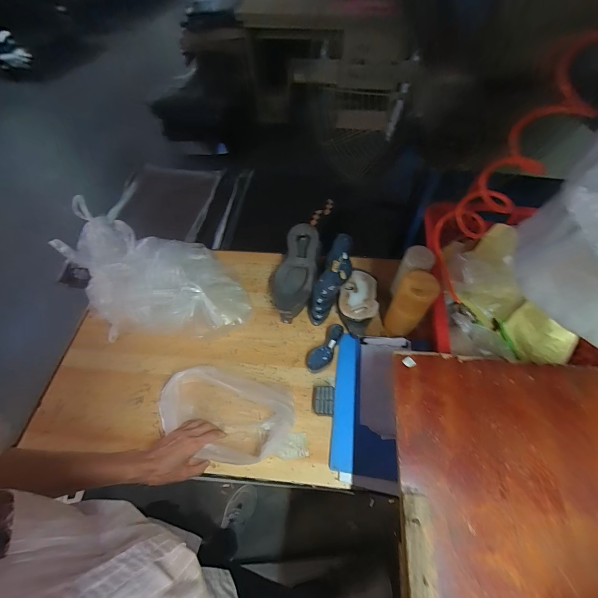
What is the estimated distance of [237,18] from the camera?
81.76 inches

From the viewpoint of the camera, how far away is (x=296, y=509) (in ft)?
4.253

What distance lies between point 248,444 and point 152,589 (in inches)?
14.95

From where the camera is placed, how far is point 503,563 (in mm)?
374

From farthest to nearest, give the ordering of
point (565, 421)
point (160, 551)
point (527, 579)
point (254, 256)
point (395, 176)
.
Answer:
point (395, 176) → point (254, 256) → point (565, 421) → point (527, 579) → point (160, 551)

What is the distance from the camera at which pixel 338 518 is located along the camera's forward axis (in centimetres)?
121.3

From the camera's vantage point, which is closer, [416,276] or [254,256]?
[416,276]

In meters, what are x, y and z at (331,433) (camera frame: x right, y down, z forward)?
(0.074, 0.302, 0.660)

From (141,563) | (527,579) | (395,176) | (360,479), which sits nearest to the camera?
(141,563)

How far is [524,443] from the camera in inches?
17.70

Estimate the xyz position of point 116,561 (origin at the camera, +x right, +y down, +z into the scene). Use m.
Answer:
(-0.168, 0.241, 0.271)

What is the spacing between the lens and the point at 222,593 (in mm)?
505

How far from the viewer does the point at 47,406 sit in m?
0.705

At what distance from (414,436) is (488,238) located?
1.849 ft

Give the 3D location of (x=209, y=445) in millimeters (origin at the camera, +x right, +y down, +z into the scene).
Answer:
(-190, 310, 623)

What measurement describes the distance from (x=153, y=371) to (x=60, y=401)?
0.720 feet

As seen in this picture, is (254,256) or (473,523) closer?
(473,523)

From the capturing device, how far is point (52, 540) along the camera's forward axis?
265 millimetres

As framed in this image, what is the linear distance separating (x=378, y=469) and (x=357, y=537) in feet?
2.457

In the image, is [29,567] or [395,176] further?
[395,176]

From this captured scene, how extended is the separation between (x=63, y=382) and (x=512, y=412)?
0.962m

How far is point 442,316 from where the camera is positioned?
0.609 metres

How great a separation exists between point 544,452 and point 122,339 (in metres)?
0.911
